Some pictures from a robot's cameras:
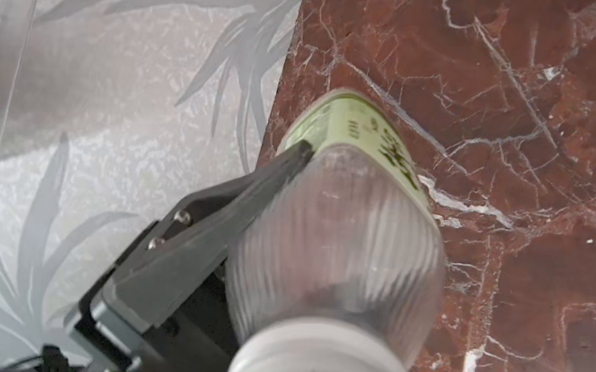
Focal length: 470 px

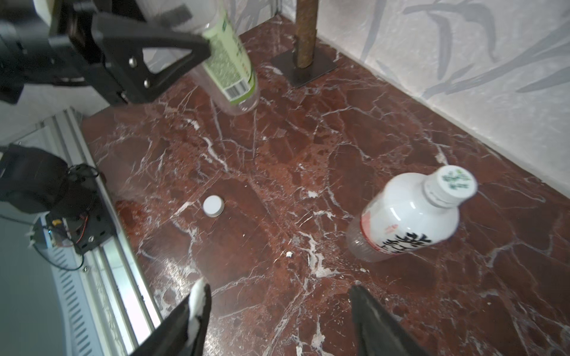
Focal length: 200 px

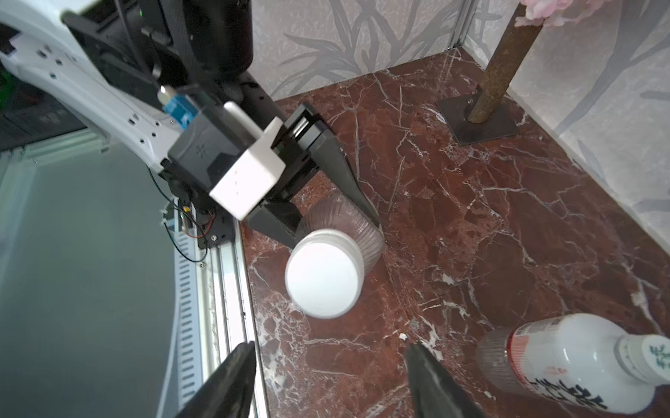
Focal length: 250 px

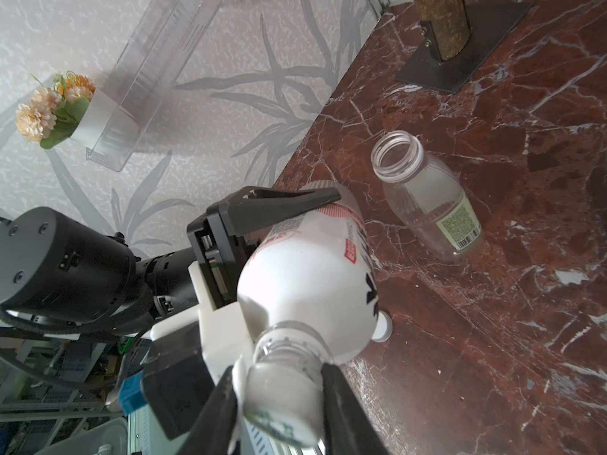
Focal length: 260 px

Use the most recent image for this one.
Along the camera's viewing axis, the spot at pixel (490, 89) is 403 mm out.
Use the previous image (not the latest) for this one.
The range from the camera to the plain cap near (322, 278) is 124 mm.
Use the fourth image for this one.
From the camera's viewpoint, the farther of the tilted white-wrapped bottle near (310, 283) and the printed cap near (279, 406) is the tilted white-wrapped bottle.
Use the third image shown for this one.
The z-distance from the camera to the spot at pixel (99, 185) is 571 mm.
